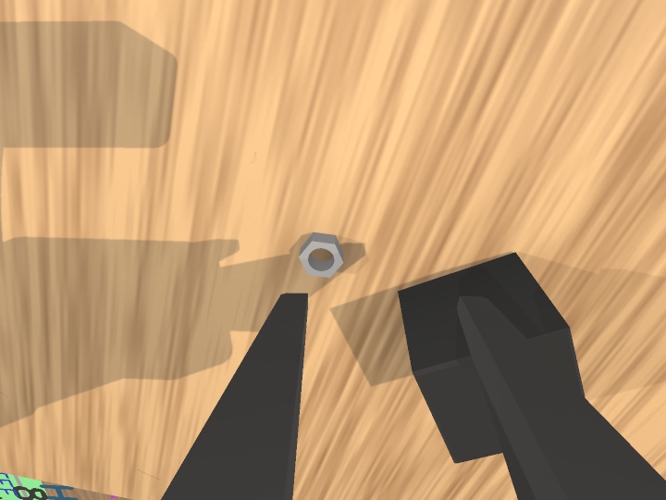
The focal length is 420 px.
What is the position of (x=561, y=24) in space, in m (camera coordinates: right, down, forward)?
(0.059, -0.059, 0.110)

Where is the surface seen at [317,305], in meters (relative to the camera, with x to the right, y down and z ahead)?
(-0.006, 0.020, 0.155)

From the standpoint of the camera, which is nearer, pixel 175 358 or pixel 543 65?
pixel 543 65

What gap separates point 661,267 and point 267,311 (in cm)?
13.7

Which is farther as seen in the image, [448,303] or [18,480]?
[18,480]

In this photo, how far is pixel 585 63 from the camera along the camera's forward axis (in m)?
0.11

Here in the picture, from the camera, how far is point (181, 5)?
0.11 meters

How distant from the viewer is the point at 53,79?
0.12 m

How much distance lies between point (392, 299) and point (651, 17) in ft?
0.35

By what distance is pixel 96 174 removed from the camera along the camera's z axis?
5.27 inches

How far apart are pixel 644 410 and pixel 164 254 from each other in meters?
0.20

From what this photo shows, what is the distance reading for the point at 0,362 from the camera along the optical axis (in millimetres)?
174

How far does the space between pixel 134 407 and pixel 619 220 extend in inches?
7.92

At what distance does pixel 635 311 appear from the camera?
0.15 m

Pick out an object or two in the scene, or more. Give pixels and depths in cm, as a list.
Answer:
- block (450, 354): 11.4 cm
- nut (319, 265): 14.3 cm

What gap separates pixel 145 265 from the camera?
14.9cm

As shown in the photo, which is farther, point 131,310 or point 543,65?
point 131,310

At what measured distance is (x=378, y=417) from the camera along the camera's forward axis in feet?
0.60
